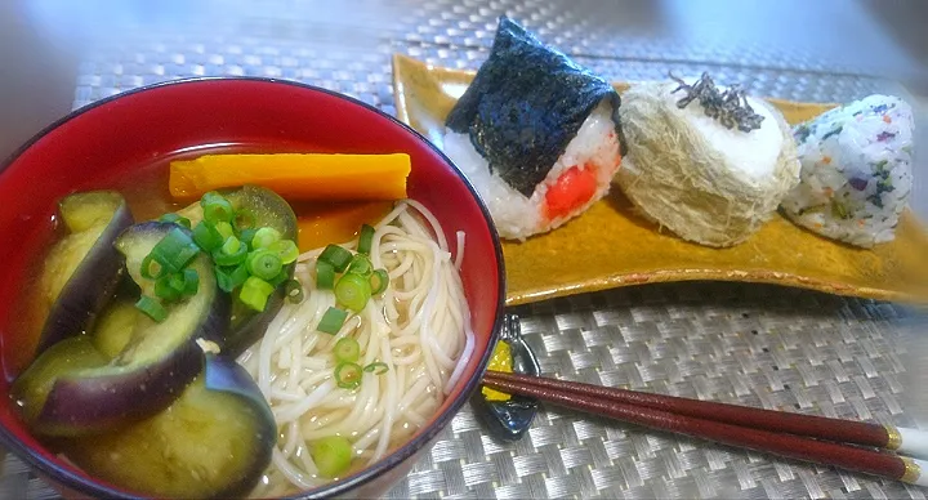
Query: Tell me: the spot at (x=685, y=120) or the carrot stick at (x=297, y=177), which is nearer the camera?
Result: carrot stick at (x=297, y=177)
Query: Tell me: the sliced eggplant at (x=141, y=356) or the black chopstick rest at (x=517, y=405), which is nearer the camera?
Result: sliced eggplant
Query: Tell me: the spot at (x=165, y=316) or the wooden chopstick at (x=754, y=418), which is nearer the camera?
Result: spot at (x=165, y=316)
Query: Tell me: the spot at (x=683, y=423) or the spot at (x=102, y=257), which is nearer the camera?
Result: spot at (x=102, y=257)
